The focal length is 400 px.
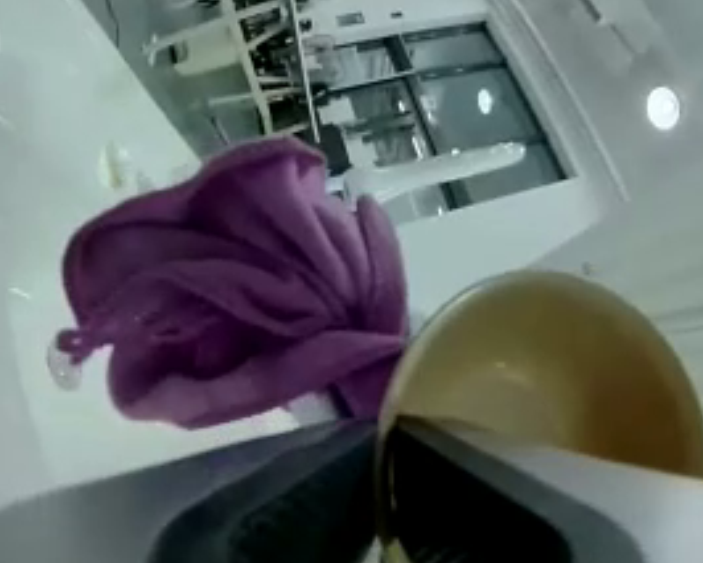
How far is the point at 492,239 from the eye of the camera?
431.9cm

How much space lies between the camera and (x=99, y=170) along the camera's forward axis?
0.300 m

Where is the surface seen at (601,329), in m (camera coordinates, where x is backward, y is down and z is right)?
(-0.130, 0.019, 0.090)

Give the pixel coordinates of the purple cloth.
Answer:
[233,284]

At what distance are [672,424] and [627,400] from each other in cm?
2.2

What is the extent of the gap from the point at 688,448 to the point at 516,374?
0.262ft

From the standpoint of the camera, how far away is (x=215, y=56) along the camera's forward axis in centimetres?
197.1

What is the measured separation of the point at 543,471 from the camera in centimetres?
7.1

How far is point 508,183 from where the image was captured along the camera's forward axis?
4.922 meters

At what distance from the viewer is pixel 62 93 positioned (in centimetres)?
23.3

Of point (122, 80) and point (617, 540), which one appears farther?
point (122, 80)

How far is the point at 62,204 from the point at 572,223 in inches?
194.88

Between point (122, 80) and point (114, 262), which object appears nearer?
point (114, 262)

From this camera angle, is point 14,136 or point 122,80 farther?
point 122,80

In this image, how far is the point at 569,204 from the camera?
4.316 metres

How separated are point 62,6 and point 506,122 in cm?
576.9

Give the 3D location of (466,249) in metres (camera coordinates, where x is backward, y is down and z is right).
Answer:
(-4.317, -0.341, 1.282)

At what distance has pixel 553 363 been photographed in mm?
139
